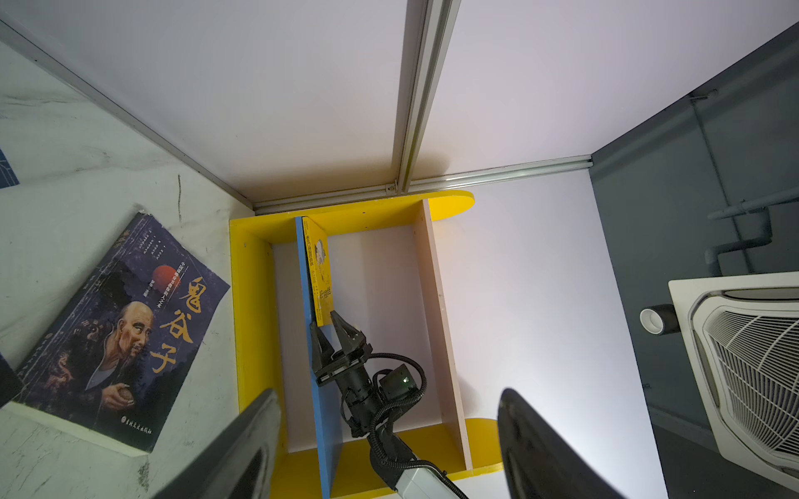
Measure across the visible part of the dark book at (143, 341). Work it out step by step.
Actual size ~ 14.9 cm
Opposite edges: (66, 305), (190, 364)
Size in pixels = sqrt((190 - 66)**2 + (364 - 305)**2) = 137 px
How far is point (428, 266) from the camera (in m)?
0.636
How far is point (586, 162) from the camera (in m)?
0.813
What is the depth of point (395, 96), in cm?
43.4
